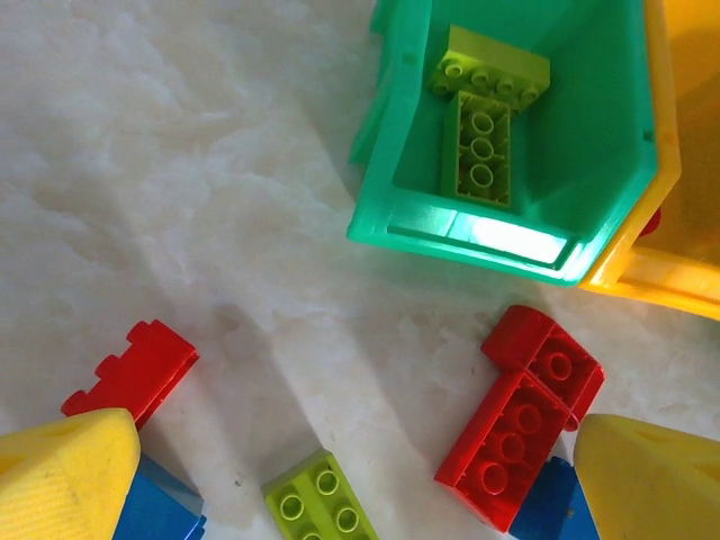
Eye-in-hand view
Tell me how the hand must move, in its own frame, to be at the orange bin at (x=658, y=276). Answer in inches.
right by 6.1 inches; down by 1.1 inches; forward by 5.2 inches
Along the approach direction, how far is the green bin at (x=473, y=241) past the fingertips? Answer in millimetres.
123 millimetres
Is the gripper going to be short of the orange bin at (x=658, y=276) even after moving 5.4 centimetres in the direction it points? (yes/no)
yes
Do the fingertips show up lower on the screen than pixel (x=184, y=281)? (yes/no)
yes
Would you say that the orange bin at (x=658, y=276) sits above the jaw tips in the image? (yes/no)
yes
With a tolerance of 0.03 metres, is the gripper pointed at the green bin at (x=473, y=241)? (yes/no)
no
